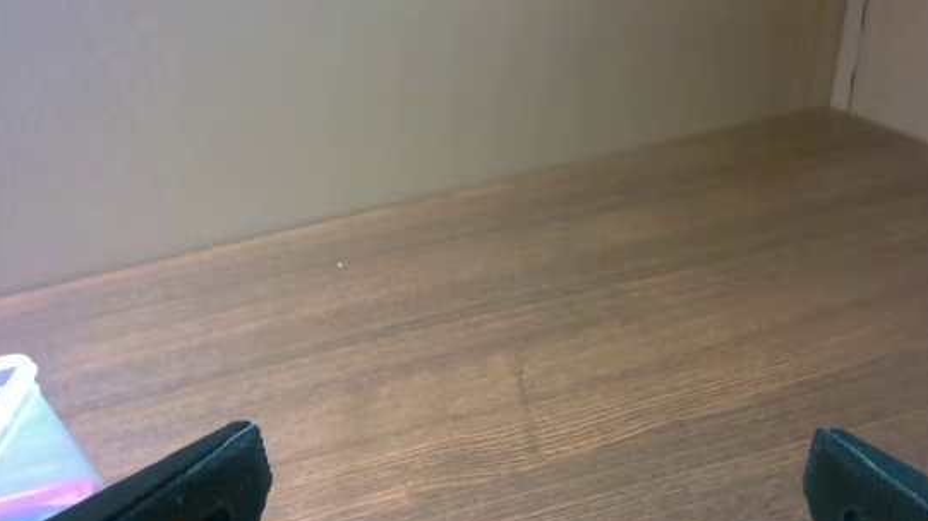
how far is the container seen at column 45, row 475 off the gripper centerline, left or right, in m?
0.250 m left
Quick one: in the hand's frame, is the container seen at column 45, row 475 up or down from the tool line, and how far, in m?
0.150 m down
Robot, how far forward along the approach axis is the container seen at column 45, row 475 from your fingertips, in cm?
13.3 cm
